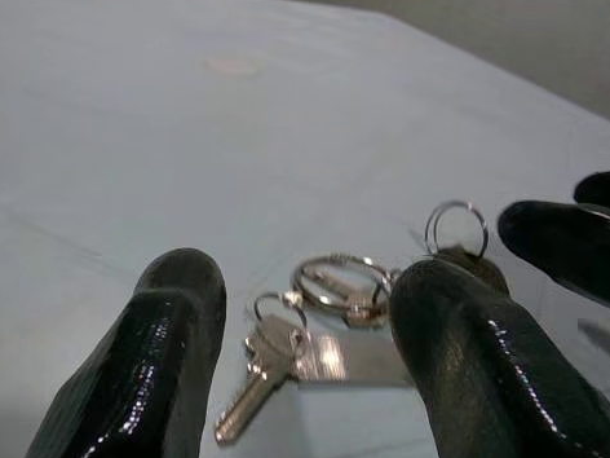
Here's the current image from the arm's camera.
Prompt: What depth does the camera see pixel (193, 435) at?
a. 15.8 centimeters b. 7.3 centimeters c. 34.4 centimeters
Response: b. 7.3 centimeters

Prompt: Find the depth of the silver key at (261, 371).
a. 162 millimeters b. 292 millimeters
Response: a. 162 millimeters

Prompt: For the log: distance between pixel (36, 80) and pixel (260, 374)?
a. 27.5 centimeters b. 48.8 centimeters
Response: a. 27.5 centimeters

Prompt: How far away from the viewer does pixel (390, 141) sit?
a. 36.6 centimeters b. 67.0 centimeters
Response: a. 36.6 centimeters

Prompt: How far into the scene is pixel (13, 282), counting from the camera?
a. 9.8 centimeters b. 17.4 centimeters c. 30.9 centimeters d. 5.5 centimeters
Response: b. 17.4 centimeters

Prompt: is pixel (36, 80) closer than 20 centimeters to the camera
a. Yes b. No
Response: b. No

